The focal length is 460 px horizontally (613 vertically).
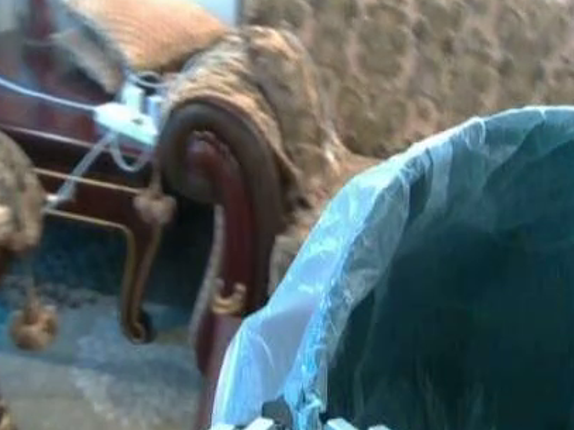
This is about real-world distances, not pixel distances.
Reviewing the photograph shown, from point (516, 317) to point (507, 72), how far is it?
1.504 m

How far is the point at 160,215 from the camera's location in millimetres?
1204

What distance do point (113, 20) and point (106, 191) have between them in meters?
0.444

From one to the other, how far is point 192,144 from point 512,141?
0.976m

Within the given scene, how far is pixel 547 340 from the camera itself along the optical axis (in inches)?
11.94

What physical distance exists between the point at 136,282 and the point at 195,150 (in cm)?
41.7

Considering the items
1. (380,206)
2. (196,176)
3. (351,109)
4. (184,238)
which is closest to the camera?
(380,206)

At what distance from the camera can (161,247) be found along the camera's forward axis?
4.424ft

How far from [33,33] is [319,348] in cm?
190.3

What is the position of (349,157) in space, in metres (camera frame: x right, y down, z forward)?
(0.203, -0.144, 1.557)

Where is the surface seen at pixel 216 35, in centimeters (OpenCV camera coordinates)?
(-24.6, -45.9, 159.5)

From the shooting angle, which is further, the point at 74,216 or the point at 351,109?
the point at 351,109

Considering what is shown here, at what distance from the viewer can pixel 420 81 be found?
1.622 metres

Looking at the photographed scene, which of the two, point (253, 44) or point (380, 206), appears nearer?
point (380, 206)

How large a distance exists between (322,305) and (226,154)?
96.7 centimetres

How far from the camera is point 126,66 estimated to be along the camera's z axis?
138.9cm

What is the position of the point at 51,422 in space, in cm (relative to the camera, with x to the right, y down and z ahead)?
(-63.5, 41.7, 117.4)

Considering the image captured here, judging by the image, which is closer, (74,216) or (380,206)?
(380,206)

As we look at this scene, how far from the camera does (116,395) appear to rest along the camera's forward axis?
1270 mm

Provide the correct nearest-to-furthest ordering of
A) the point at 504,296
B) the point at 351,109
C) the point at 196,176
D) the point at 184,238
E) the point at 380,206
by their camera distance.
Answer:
1. the point at 380,206
2. the point at 504,296
3. the point at 196,176
4. the point at 184,238
5. the point at 351,109

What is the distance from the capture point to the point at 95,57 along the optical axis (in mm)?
1512

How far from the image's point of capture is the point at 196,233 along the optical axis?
1.354 meters

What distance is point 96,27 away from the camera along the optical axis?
1.460 m
